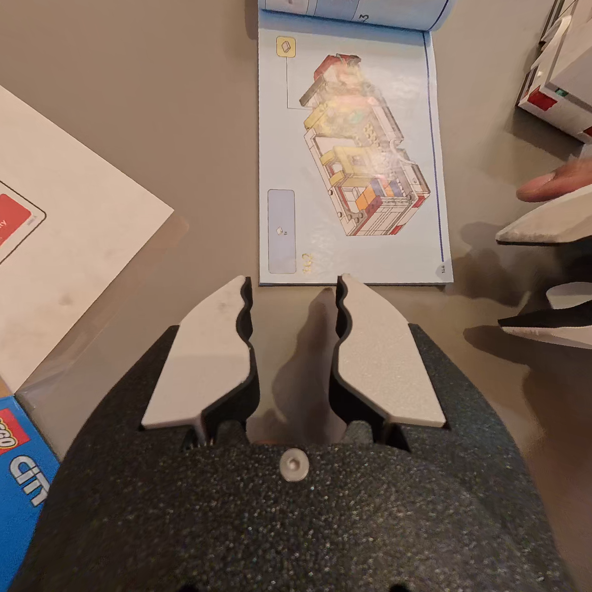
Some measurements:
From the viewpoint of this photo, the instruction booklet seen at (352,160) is 168 millimetres away.
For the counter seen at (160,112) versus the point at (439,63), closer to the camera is the counter seen at (160,112).
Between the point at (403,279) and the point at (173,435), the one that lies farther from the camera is the point at (403,279).
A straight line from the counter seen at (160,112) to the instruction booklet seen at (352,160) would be 128 millimetres long.
